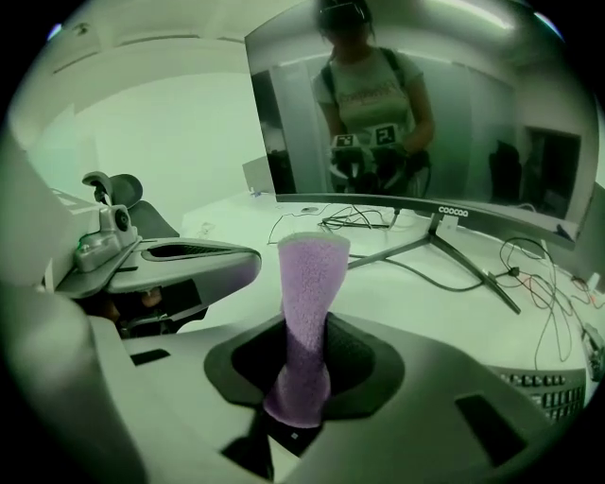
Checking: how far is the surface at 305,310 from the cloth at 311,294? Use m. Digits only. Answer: 0.011
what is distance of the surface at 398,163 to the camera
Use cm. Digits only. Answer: 15.3
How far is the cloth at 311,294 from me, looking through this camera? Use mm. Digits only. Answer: 92
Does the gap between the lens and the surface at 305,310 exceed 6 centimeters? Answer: yes
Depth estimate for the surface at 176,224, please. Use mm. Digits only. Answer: 1325
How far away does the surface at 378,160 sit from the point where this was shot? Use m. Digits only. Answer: 0.164
